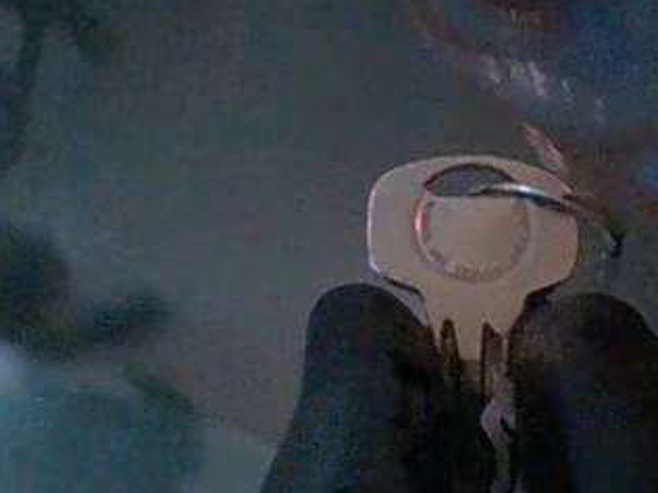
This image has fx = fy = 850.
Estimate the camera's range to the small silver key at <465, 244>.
around 9.5 cm

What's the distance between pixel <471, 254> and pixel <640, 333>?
around 2.1 cm

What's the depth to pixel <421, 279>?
around 9.3 cm

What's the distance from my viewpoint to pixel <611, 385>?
around 7.2 cm

